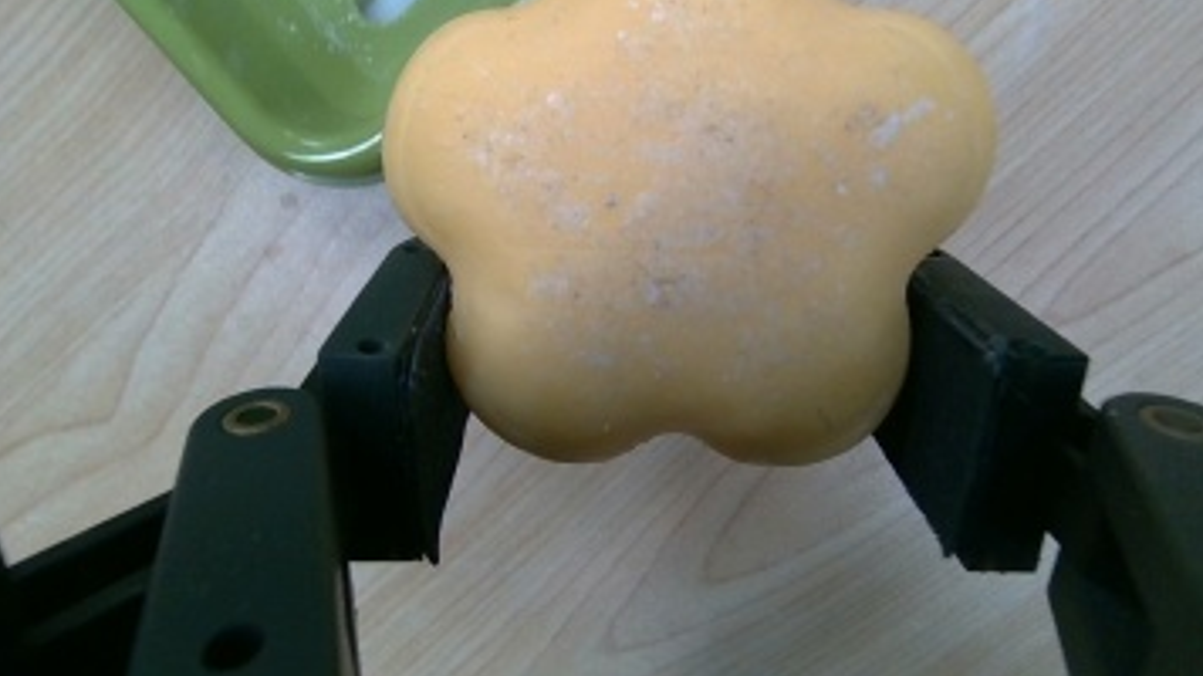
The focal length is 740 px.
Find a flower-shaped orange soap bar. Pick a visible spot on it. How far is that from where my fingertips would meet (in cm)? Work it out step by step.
Where the fingertips would meet: pixel (650, 322), depth: about 11.4 cm
Flower-shaped orange soap bar: pixel (691, 143), depth: about 6.9 cm
Forward = object depth - fingertip depth = 6.9 - 11.4 = -4.5 cm
Right of the fingertips: about 0.0 cm
Down from the fingertips: about -2.0 cm
Total distance = sqrt(forward^2 + right^2 + down^2) = sqrt((-4.5)^2 + 0.0^2 + (-2.0)^2) = 4.9 cm
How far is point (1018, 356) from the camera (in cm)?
6.7
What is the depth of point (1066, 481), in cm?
7.0
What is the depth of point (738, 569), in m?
0.161
